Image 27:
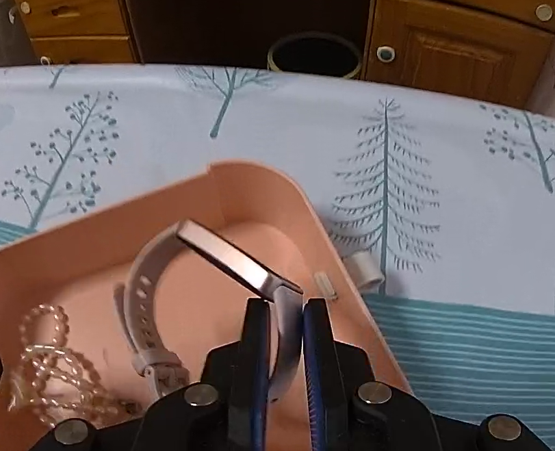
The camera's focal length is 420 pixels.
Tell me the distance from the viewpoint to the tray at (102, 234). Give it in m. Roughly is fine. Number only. 0.19
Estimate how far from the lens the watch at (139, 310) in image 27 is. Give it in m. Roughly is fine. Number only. 0.14
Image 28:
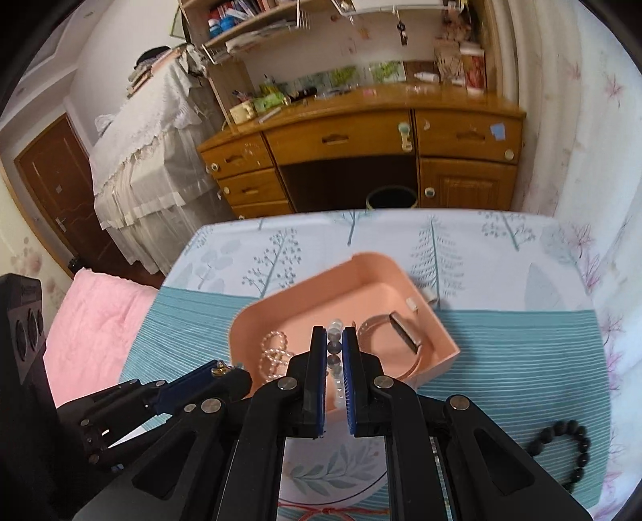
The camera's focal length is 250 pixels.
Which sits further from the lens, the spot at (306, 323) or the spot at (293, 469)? spot at (306, 323)
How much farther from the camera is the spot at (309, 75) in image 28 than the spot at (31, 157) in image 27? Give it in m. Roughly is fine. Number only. 0.65
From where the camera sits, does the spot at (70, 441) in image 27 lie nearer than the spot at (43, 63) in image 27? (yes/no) Yes.
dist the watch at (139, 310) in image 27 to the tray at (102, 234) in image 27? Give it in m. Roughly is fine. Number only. 0.07
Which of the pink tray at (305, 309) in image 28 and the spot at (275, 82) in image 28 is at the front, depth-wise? pink tray at (305, 309) in image 28
